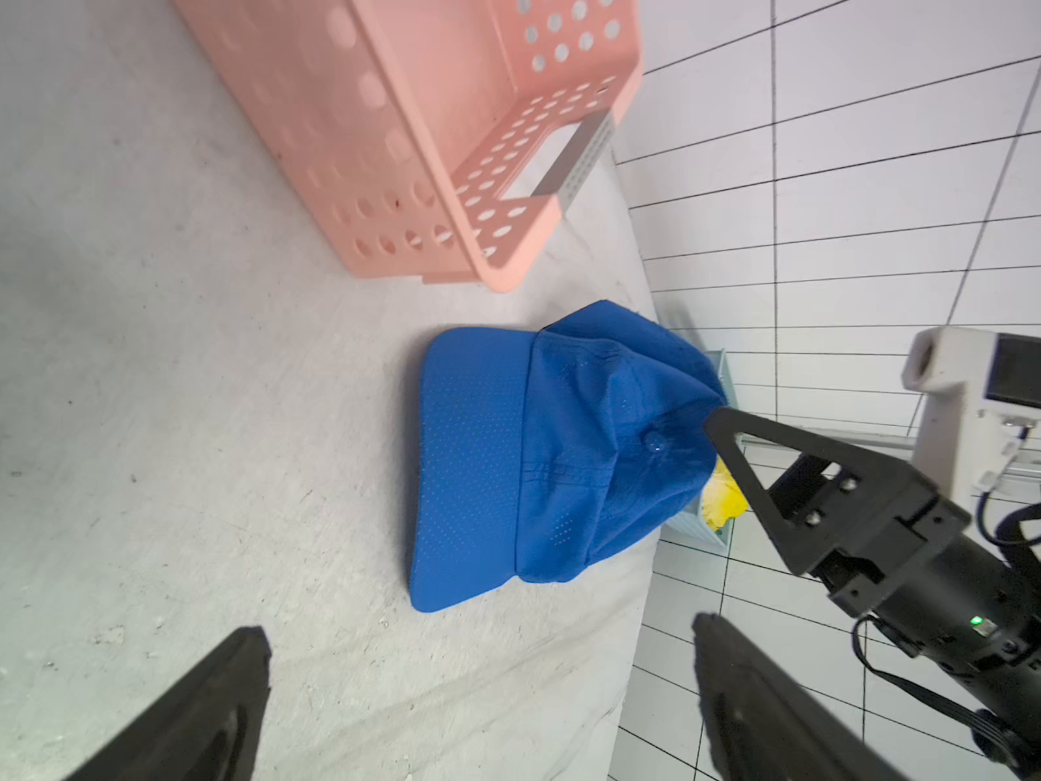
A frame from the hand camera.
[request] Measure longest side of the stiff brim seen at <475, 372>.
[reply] Roughly 6.4in.
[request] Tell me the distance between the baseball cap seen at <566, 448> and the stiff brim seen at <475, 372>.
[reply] Roughly 2.8in.
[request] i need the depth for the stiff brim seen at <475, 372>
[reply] Roughly 10.0in.
